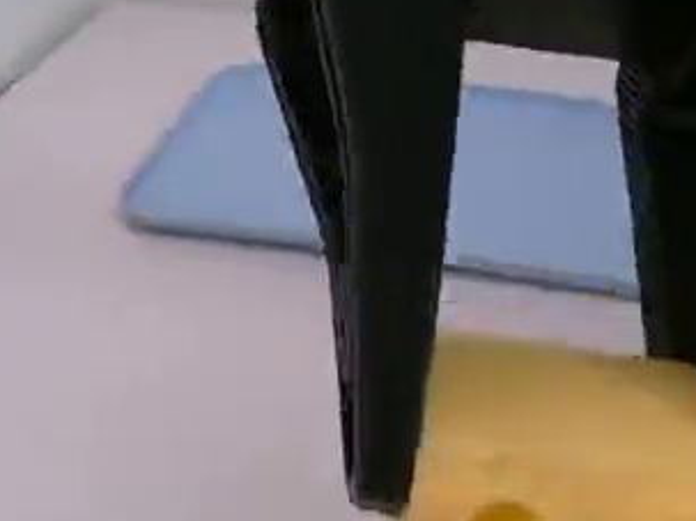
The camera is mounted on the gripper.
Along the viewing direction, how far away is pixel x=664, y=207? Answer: 11.5 cm
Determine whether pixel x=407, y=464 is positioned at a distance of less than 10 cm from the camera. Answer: Yes
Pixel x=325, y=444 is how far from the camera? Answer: 42.4 cm
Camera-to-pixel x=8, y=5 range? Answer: 76.5 cm
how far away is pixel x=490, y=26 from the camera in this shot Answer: 13.7 cm
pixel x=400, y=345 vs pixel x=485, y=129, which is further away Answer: Pixel x=485, y=129
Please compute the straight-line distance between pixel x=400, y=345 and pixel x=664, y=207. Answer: 5.2 cm
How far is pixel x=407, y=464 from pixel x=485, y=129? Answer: 66.0 cm
